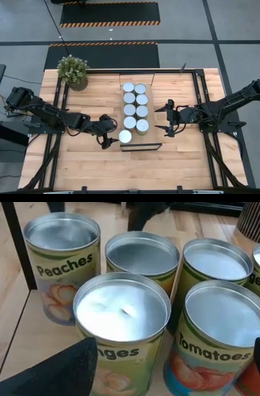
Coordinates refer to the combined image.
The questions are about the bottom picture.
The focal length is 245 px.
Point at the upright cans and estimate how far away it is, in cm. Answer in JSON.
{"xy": [226, 336], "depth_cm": 17.2}
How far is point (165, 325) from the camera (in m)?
0.170
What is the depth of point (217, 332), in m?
0.174
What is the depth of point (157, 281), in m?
0.211
